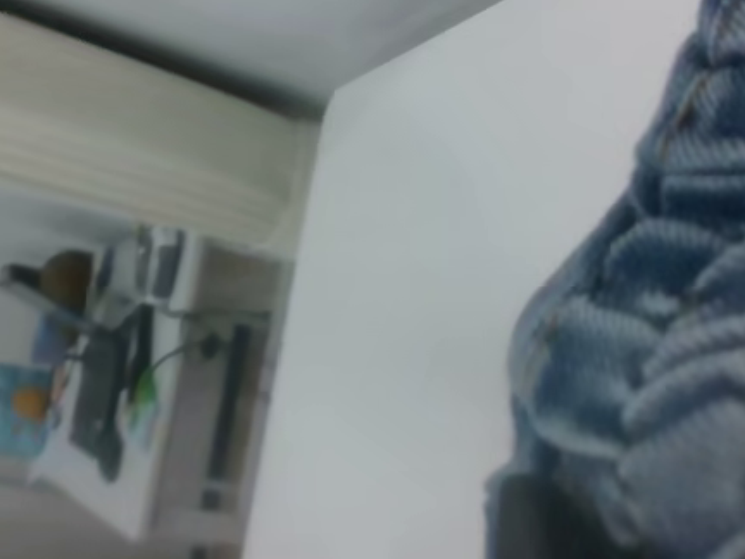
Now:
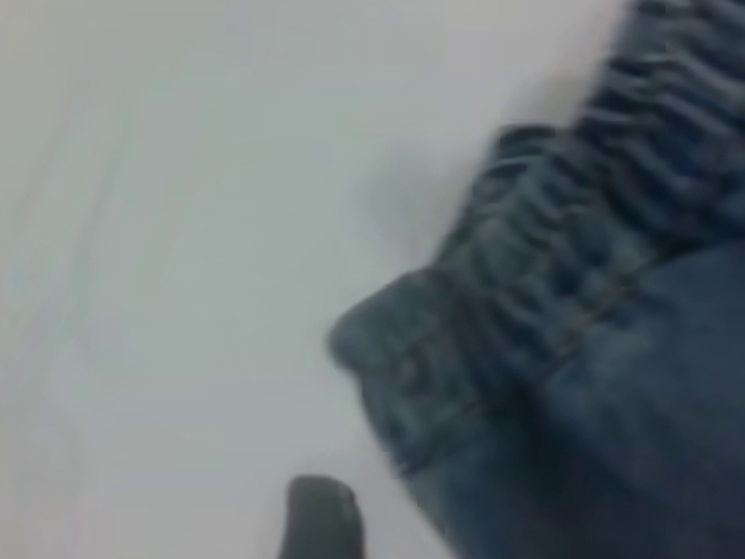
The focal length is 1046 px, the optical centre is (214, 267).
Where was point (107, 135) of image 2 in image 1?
[433, 297]
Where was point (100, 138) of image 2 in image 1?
[429, 299]
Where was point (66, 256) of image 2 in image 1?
[402, 376]
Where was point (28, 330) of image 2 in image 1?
[374, 426]
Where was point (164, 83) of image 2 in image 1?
[470, 265]
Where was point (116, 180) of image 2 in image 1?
[436, 326]
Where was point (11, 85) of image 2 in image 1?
[376, 265]
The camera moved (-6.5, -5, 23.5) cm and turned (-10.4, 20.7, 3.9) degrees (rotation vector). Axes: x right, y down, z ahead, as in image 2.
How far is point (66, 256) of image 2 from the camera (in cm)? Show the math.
Match in image 1: (402, 376)
Lens distortion: small
Without the rotation = (402, 376) rotated by (10.4, -20.7, -3.9) degrees = (20, 184)
Shift in y = 184 - 256 = -72 px
Pixels from centre = 184 - 267 = -83 px
Depth = (focal length * move down - pixels from centre * move ahead) / shift = (1046 * (-5) - (-83) * 23.5) / (-72) = (-5230 - (-1950.5)) / (-72) = -3279.5 / (-72) = 45.5 cm
